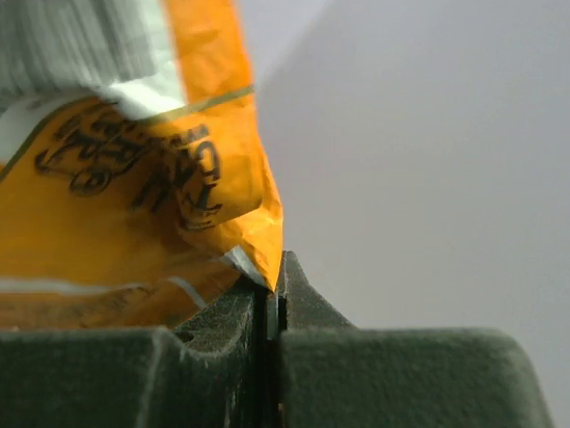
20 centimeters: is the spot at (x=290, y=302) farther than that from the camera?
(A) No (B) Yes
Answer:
A
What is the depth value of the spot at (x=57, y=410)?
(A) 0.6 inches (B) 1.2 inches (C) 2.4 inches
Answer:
B
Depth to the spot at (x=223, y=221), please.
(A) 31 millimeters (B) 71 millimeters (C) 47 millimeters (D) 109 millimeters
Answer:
D
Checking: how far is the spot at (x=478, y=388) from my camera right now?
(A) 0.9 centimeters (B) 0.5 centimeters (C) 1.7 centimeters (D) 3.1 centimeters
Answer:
D
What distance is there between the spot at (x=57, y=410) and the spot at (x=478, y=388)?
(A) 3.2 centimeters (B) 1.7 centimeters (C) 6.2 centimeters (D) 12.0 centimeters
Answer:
A
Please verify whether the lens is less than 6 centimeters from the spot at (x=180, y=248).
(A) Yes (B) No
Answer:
B
